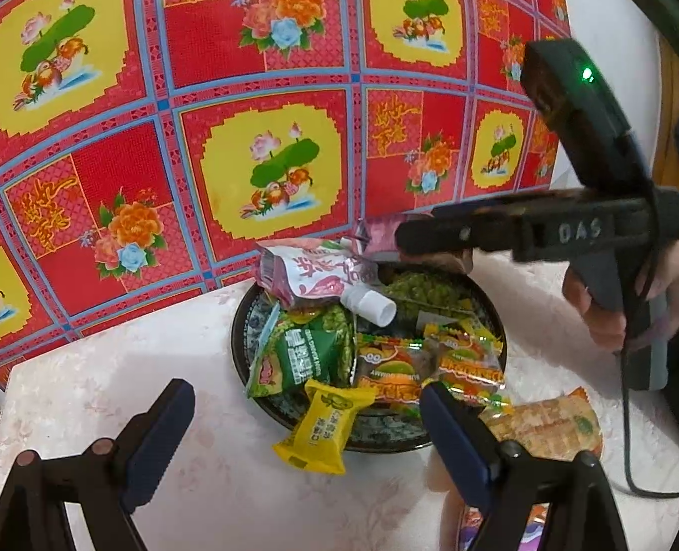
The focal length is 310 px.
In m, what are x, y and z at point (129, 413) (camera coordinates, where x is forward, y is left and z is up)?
(0.141, 0.128, -0.084)

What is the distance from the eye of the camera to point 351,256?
0.194 metres

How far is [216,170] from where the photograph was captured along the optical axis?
20.1 centimetres

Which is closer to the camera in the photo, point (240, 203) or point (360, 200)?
point (240, 203)

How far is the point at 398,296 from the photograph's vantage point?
6.67 inches

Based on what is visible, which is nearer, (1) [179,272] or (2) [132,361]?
(2) [132,361]

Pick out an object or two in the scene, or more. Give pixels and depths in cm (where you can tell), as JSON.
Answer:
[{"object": "orange wafer packet", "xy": [542, 427], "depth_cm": 11.7}, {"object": "purple packet", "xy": [528, 538]}, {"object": "dark round plate", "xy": [492, 317], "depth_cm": 18.8}, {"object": "yellow packet", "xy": [324, 427], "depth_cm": 11.1}]

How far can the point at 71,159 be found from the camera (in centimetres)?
13.5

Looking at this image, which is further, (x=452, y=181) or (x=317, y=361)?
(x=452, y=181)

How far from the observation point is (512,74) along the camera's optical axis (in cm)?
27.2

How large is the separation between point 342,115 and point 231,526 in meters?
0.281

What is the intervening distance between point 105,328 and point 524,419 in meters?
0.318

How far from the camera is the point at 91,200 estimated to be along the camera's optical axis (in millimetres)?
158

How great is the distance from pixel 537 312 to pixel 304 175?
22.3 cm

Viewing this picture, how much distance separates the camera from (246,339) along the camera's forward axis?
0.178m

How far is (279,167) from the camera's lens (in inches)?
8.87

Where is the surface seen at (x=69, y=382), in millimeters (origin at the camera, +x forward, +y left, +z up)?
(149, 198, -77)

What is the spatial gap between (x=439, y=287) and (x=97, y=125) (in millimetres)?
241
